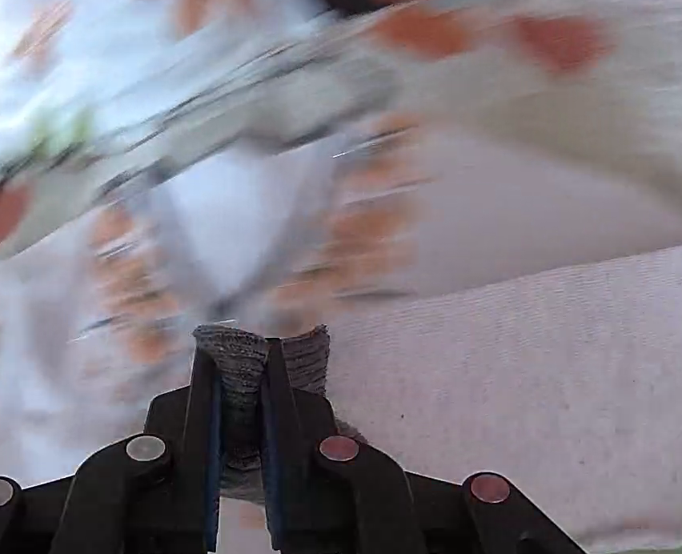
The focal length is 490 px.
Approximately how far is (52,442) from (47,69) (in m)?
0.321

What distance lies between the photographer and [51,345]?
32.9cm

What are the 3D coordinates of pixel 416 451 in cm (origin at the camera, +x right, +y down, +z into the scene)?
(3.8, 8.0, 21.9)

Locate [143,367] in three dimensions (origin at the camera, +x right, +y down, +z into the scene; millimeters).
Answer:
(-125, 61, 298)

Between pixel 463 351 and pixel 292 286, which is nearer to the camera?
pixel 463 351

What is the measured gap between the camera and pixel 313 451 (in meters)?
0.083

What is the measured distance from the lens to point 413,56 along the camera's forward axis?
37.3cm

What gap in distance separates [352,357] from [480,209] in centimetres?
11.4

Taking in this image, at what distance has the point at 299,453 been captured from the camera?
0.083m

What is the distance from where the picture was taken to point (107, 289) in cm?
34.1

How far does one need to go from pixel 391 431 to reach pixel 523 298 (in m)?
0.094

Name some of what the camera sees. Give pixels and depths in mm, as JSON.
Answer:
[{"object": "sleeve", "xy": [559, 391], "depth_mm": 214}]

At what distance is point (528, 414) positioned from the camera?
0.213m

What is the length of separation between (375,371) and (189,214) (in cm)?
19.1

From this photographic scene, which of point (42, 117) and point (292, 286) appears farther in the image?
point (42, 117)

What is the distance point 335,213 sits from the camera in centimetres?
30.7

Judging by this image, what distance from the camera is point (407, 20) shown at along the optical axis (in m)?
0.409

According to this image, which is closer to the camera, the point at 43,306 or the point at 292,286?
the point at 292,286
